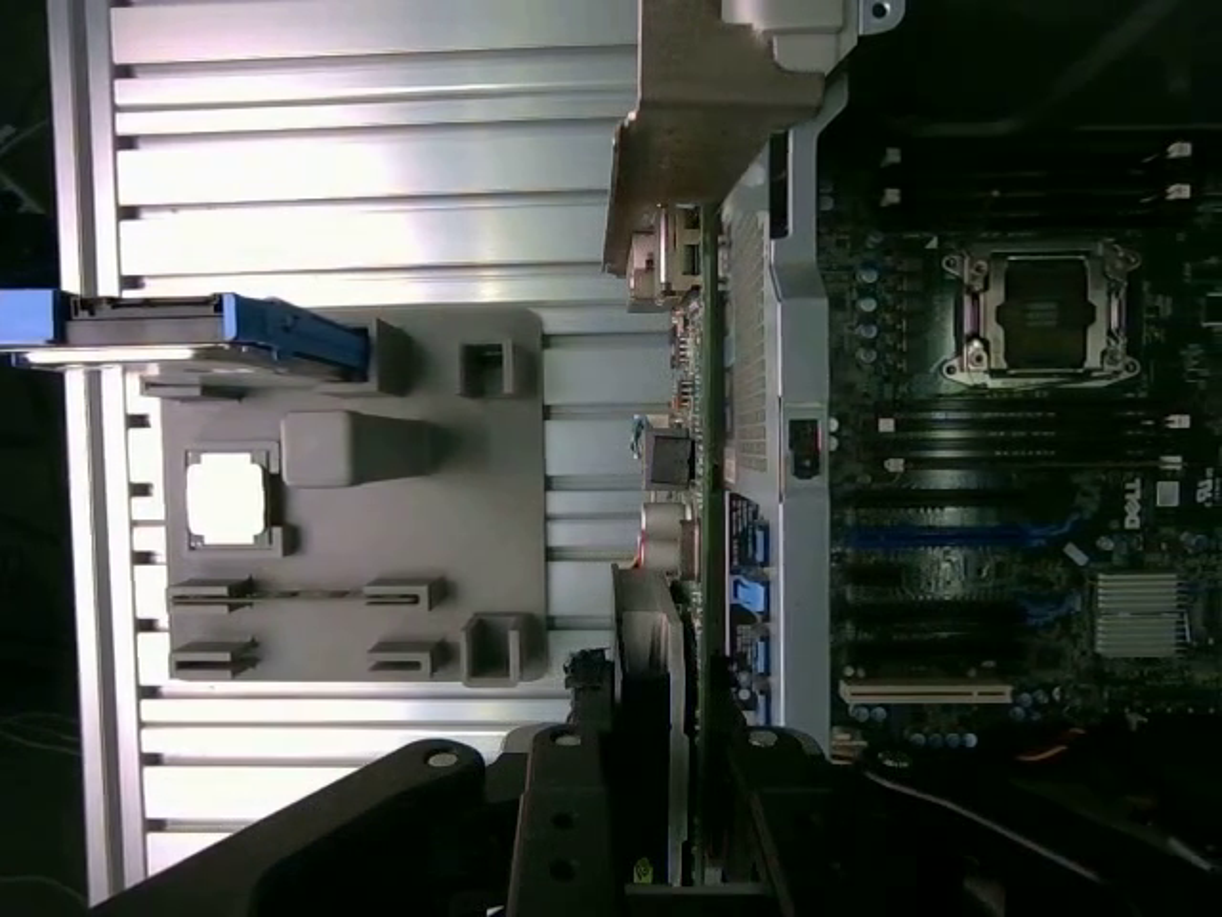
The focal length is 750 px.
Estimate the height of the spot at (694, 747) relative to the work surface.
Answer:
Its height is 11.7 inches.
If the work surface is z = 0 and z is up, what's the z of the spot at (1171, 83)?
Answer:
Its height is 2.6 inches.
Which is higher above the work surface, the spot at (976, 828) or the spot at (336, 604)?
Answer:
The spot at (976, 828) is higher.
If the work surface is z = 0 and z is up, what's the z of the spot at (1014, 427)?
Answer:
It's 0.6 inches up.
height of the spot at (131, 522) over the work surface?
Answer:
It's 0.0 inches up.
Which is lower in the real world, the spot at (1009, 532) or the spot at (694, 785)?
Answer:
It's the spot at (1009, 532).
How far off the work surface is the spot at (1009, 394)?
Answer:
Its height is 0.6 inches.
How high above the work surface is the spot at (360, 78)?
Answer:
It's 0.0 inches up.
